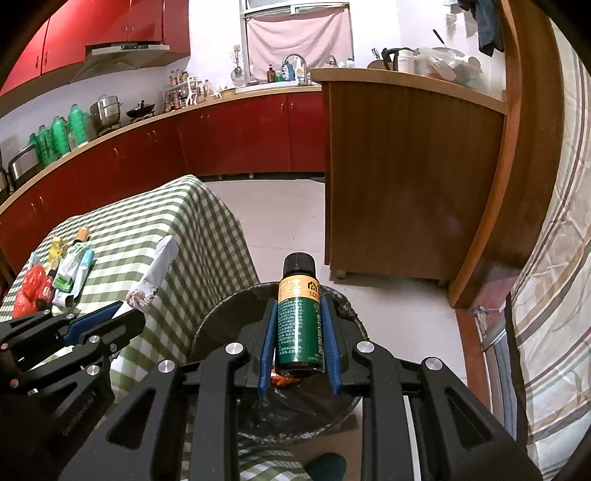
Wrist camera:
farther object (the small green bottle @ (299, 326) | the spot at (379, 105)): The spot at (379, 105).
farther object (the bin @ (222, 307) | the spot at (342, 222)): The spot at (342, 222).
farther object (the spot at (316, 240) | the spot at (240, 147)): The spot at (240, 147).
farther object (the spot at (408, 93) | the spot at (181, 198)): The spot at (408, 93).
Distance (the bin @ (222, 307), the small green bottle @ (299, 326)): 232 mm.
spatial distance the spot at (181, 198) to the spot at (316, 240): 878 mm.
